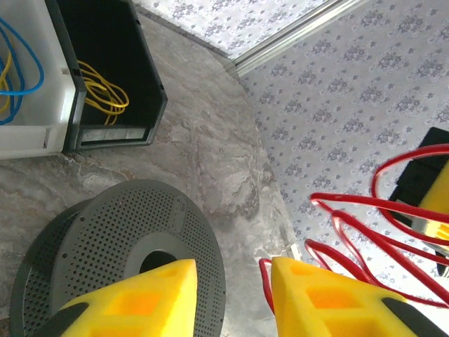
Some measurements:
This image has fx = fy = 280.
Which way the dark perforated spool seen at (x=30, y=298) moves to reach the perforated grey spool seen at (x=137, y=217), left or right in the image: right.
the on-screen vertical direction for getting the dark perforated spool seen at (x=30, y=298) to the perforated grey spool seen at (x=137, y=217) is up
